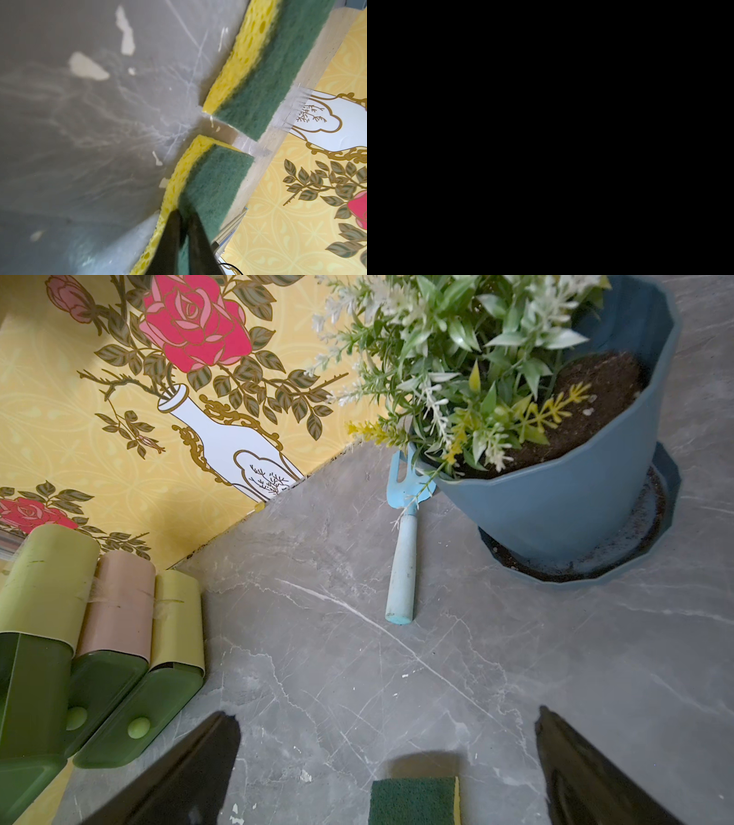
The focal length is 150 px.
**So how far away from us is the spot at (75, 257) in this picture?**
That's 6.7 cm.

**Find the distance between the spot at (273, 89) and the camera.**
I'd say 9.0 cm.

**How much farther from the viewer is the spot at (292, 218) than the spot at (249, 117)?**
Roughly 33.1 cm farther from the camera.

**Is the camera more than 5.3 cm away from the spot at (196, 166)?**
Yes.

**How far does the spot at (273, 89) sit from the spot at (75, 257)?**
Around 12.7 cm, point to point.

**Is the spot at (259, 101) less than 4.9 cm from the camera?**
No.

